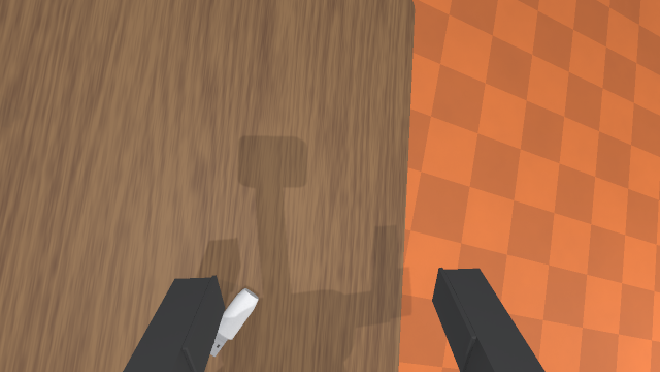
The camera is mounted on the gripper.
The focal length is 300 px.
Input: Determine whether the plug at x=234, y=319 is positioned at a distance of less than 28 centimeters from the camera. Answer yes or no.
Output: yes
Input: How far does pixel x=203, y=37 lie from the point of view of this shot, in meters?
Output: 0.200 meters
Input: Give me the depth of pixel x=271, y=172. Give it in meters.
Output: 0.205 meters
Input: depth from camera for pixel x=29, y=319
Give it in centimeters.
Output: 16.1 centimeters
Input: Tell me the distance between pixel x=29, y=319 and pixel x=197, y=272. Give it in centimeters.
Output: 8.4 centimeters
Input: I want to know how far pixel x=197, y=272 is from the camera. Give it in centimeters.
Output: 18.6 centimeters
